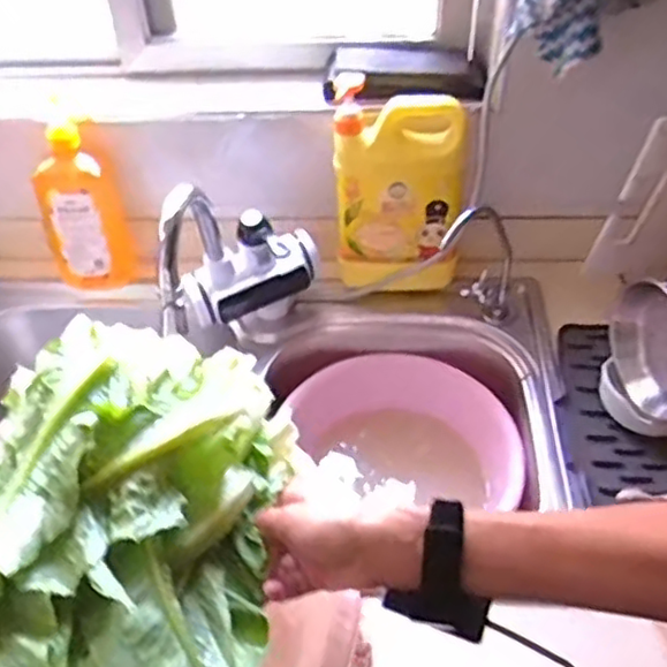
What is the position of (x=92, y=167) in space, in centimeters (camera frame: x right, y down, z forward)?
(-29.7, -20.4, 90.5)

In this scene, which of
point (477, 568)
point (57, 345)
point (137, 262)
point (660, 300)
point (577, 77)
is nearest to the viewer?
point (477, 568)

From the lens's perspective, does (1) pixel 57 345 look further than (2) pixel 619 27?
No

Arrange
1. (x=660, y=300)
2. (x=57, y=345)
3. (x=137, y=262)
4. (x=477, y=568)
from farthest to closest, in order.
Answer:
(x=137, y=262)
(x=660, y=300)
(x=57, y=345)
(x=477, y=568)

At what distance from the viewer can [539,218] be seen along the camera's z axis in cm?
96.4

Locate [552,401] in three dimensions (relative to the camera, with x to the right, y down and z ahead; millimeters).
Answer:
(240, 75, 826)

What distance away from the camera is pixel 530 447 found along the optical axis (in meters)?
0.847

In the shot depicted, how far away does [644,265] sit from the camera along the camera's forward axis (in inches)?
35.78

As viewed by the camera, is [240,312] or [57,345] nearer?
[57,345]

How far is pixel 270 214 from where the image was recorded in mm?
1022

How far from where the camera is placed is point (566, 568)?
44.3 centimetres

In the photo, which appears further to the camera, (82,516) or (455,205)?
(455,205)

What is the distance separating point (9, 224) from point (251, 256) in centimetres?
41.5

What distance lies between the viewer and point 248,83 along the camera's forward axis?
2.989 feet

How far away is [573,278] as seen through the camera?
979 mm

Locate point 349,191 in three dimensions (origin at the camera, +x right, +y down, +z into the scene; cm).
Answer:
(1.9, -16.7, 87.6)

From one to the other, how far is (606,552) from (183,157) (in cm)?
71.4

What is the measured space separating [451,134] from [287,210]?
0.265 m

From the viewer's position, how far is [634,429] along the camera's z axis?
791 millimetres

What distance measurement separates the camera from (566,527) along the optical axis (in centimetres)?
44.3

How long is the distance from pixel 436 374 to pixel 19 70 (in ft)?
2.192

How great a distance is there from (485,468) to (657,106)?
18.40 inches

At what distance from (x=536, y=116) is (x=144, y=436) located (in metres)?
0.633
